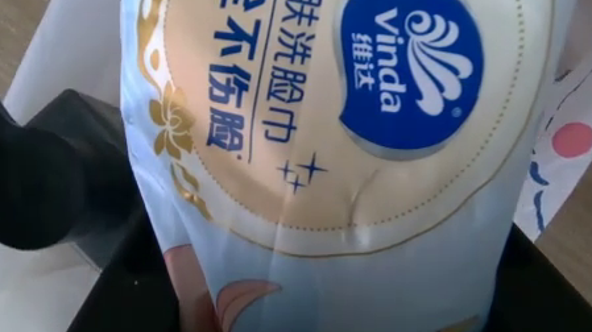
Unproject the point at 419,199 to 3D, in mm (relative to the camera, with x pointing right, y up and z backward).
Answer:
(18, -5, -66)

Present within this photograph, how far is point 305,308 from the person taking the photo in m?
0.07

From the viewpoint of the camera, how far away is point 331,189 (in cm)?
6.6

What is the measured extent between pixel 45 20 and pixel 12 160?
161 mm

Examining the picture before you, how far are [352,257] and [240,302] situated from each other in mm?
20

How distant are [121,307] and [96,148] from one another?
66 mm

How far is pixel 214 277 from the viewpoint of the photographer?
0.07 meters

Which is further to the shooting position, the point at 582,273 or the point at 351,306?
the point at 582,273

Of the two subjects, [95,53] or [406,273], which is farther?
[95,53]

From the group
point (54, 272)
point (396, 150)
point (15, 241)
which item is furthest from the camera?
point (54, 272)

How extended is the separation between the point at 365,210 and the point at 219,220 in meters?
0.02

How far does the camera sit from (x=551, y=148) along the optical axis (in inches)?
5.40

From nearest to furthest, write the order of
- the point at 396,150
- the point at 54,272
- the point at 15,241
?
the point at 396,150
the point at 15,241
the point at 54,272

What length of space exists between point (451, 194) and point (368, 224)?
13 mm

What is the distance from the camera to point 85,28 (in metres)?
0.24

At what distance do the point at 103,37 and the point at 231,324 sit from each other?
216mm

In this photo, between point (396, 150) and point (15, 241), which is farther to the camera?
point (15, 241)

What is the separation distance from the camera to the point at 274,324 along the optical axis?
0.232 feet

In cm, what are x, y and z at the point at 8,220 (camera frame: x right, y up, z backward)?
(-7.9, -1.5, -11.2)

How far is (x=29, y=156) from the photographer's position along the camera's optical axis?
113 millimetres

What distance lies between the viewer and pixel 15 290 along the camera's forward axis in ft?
0.70

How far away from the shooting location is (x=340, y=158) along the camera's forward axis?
0.212 ft

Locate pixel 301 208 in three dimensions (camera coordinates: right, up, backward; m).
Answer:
(0.001, -0.007, -0.067)
